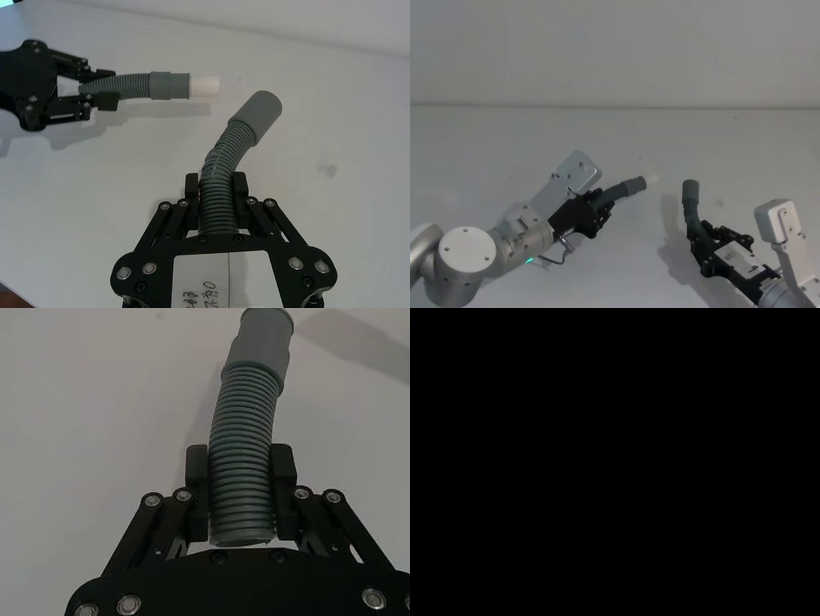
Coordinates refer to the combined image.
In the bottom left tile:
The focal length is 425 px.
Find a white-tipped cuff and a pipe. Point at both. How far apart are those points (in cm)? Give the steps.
White-tipped cuff: at (260, 348), depth ~ 16.2 cm
Pipe: at (246, 433), depth ~ 14.6 cm
Difference across the image ~ 3.2 cm
Depth difference = 16.2 - 14.6 = 1.6 cm
Straight-line distance = sqrt(difference across the image**2 + depth difference**2) = sqrt(3.2**2 + 1.6**2) = 3.6 cm
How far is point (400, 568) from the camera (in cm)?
15.8
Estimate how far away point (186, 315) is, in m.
0.264
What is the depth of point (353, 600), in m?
0.087
